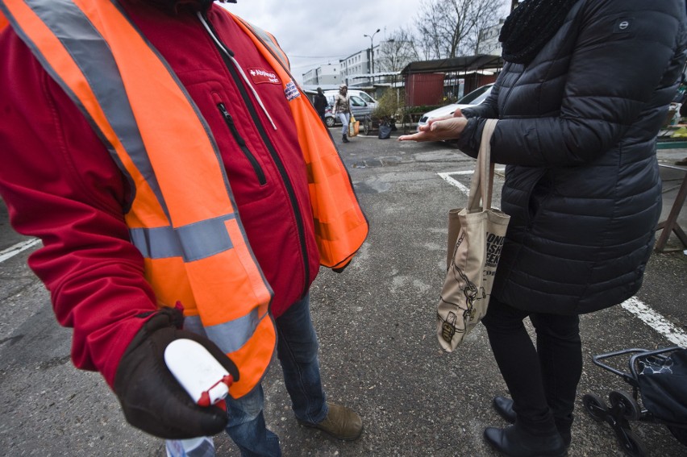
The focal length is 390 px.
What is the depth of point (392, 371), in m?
1.471
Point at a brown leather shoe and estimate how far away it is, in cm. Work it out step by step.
Pixel: (339, 423)
Opposite edges: (299, 419), (362, 425)
Apparent size = √((362 − 299)² + (425 − 419)²) = 63 px
True size ≈ 19.8 cm
Depth = focal length × true size / apparent size = 390 × 19.8 / 63 = 122.6 cm
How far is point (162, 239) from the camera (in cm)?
66.0
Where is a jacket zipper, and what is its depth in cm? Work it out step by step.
Pixel: (271, 151)
Opposite edges: (206, 16), (307, 292)
Apparent size = √((307 − 206)² + (292 − 16)²) = 294 px
True size ≈ 57.7 cm
Depth = focal length × true size / apparent size = 390 × 57.7 / 294 = 76.5 cm
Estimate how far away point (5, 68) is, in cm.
56.4
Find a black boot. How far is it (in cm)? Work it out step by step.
Pixel: (511, 417)
Opposite edges: (493, 404), (569, 430)
Apparent size = √((569 − 493)² + (430 − 404)²) = 80 px
True size ≈ 25.8 cm
Depth = focal length × true size / apparent size = 390 × 25.8 / 80 = 125.8 cm
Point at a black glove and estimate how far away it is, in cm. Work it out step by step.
Pixel: (160, 385)
Opposite edges: (146, 322), (183, 438)
Apparent size = √((183 − 146)² + (438 − 322)²) = 122 px
True size ≈ 16.9 cm
Depth = focal length × true size / apparent size = 390 × 16.9 / 122 = 54.0 cm
